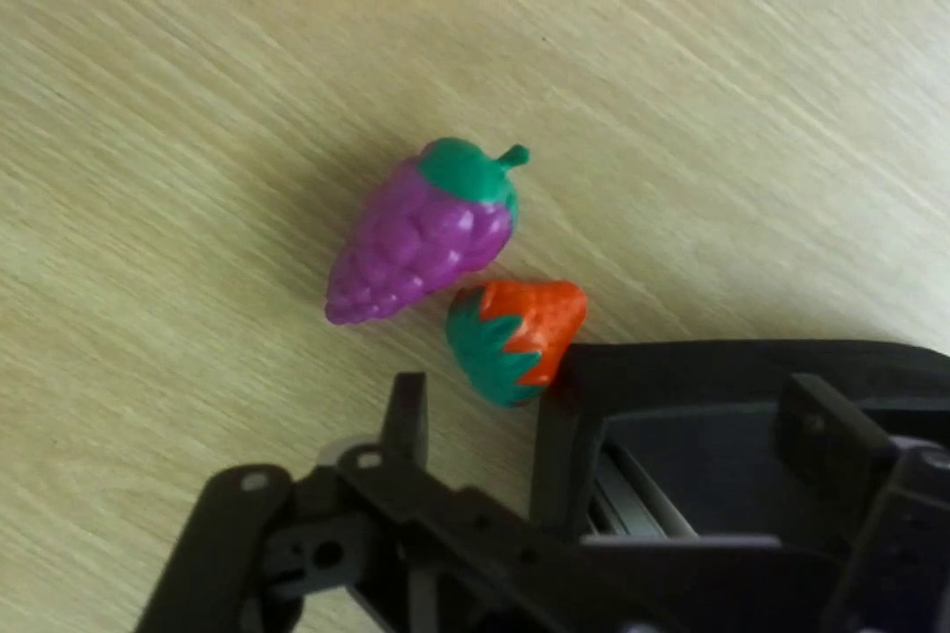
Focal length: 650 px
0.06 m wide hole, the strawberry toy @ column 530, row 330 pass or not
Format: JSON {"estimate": true}
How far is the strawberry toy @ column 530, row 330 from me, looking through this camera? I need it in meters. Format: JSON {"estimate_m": 0.204}
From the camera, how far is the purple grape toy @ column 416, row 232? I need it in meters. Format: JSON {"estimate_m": 0.191}
